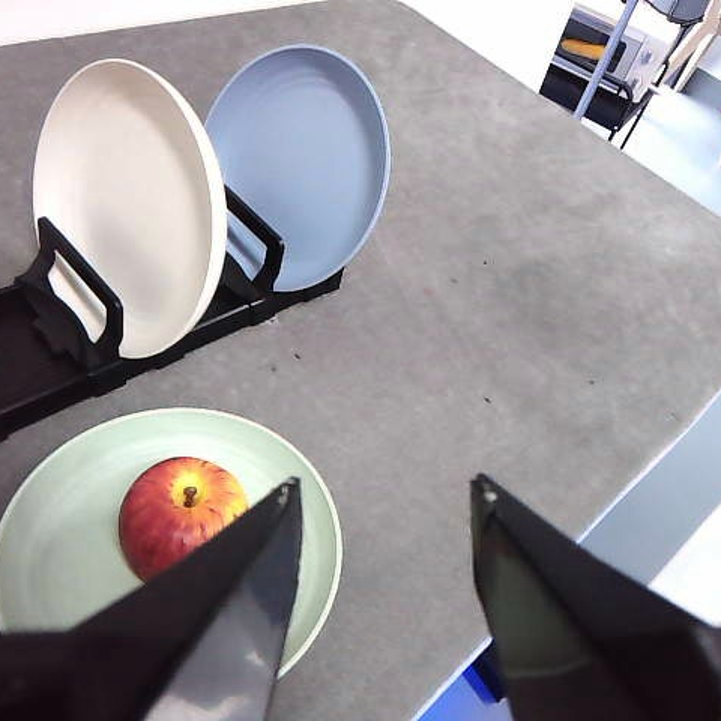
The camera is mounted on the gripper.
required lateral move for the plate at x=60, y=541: Left.
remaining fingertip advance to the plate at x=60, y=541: 9.3 inches.
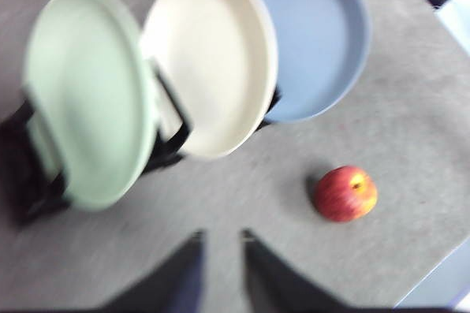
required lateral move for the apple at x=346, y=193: Right.
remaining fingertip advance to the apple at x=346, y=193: 11.9 inches.
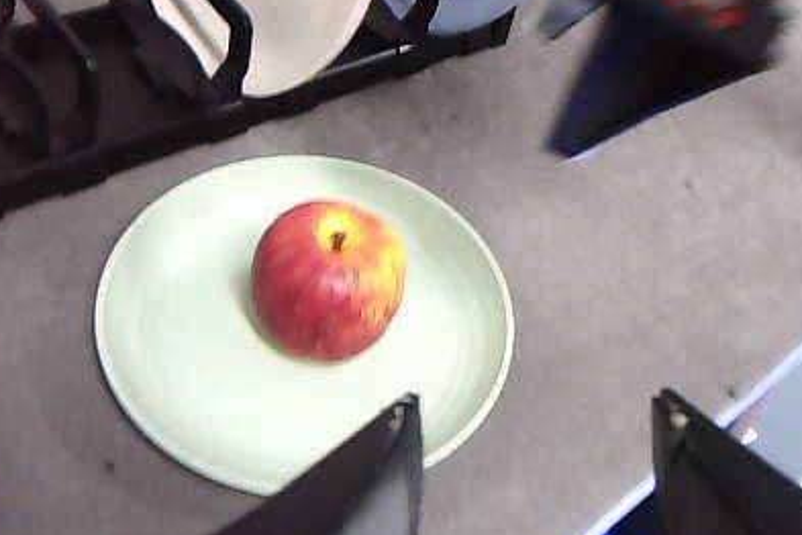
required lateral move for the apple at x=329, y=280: Left.
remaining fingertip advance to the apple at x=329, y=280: 10.7 inches.
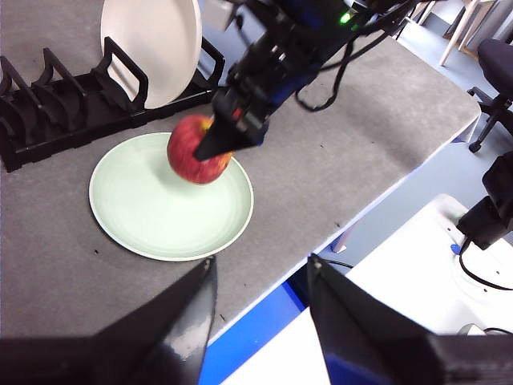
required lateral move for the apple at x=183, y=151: Left.
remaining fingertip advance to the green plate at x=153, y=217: 11.6 inches.
